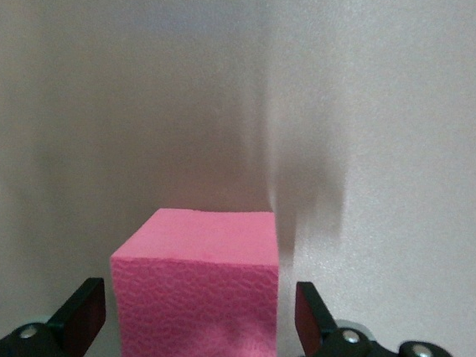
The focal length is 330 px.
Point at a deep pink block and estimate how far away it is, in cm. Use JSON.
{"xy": [195, 274], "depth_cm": 11.4}
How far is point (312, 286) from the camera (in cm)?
14.3
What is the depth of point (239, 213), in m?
0.166
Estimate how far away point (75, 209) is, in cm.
18.0
